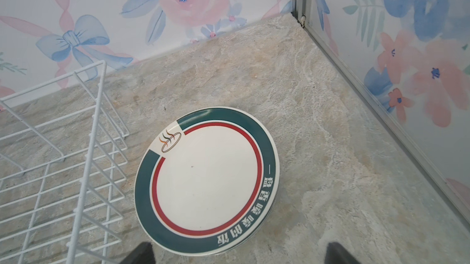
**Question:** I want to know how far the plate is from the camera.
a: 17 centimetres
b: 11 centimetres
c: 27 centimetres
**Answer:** c

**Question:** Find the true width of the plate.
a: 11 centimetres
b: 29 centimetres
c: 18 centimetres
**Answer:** c

